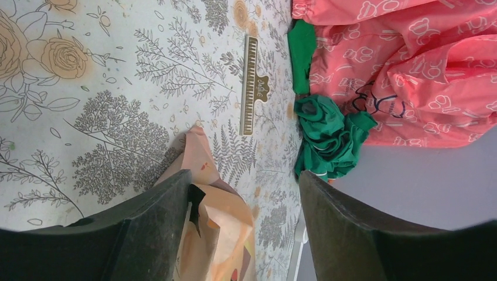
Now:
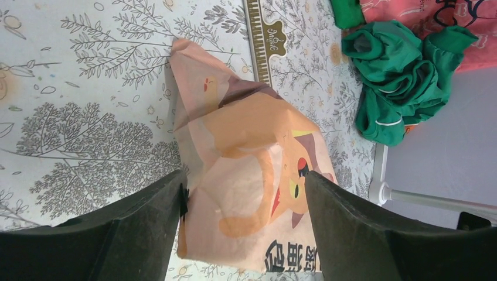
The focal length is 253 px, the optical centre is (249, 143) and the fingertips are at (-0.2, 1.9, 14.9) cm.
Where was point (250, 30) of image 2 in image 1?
[246, 77]
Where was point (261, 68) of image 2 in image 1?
[248, 108]
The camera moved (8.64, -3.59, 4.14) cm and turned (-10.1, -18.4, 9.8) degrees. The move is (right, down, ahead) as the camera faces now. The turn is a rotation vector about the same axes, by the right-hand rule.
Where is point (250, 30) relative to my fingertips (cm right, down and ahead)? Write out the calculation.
In image 1: (246, 77)
Lens distortion: small
Corrected for the turn = (246, 77) rotated by (10.1, 18.4, -9.8) degrees = (315, 16)
Parallax in x = 315 - 250 = 65 px
Pixels from centre = 315 - 249 = 66 px
Depth = (focal length * move right - pixels from centre * move ahead) / parallax = (253 * 8.64 - 66 * 4.14) / 65 = (2185.92 - 273.24) / 65 = 1912.68 / 65 = 29.4 cm
Right of the camera = (x - centre x) * depth / focal length = (250 - 249) * 29.4 / 253 = 0.1 cm
Down from the camera = (y - centre y) * depth / focal length = (30 - 143) * 29.4 / 253 = -13.1 cm
From the fingertips = (right, down, depth) - fingertips = (0.1, -13.1, 29.4) - (-0.2, 1.9, 14.9) = (0.3, -15.0, 14.5) cm
If I closed now, would that point be between the fingertips? no
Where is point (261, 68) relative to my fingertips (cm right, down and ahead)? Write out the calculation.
In image 1: (248, 108)
Lens distortion: small
Corrected for the turn = (248, 108) rotated by (10.1, 18.4, -9.8) degrees = (323, 51)
Parallax in x = 323 - 261 = 62 px
Pixels from centre = 323 - 249 = 74 px
Depth = (focal length * move right - pixels from centre * move ahead) / parallax = (253 * 8.64 - 74 * 4.14) / 62 = (2185.92 - 306.36) / 62 = 1879.56 / 62 = 30.3 cm
Right of the camera = (x - centre x) * depth / focal length = (261 - 249) * 30.3 / 253 = 1.4 cm
Down from the camera = (y - centre y) * depth / focal length = (68 - 143) * 30.3 / 253 = -9.0 cm
From the fingertips = (right, down, depth) - fingertips = (1.4, -9.0, 30.3) - (-0.2, 1.9, 14.9) = (1.6, -10.9, 15.4) cm
If I closed now, would that point be between the fingertips? no
